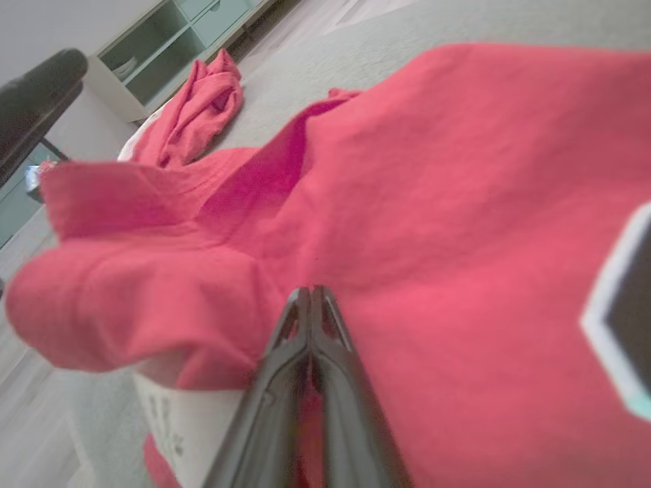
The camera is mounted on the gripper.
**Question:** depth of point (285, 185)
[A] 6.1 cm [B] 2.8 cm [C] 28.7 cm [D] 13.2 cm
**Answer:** D

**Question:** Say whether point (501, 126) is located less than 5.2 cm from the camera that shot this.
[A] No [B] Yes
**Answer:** A

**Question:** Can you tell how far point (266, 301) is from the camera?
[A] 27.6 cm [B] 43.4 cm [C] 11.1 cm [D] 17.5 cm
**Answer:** C

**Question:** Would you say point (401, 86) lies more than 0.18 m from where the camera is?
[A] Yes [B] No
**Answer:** B

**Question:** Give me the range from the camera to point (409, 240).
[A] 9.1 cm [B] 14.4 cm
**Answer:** A

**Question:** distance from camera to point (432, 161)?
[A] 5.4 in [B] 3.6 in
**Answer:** B

